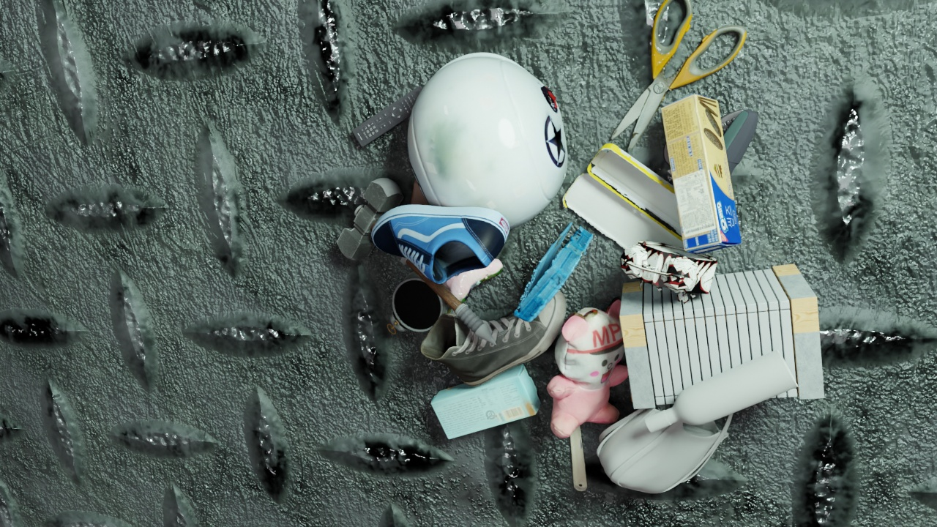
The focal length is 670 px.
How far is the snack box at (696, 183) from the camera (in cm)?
90.6
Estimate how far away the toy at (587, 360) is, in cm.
104.9
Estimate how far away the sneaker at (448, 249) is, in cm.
94.0
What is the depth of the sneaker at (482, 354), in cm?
105.8
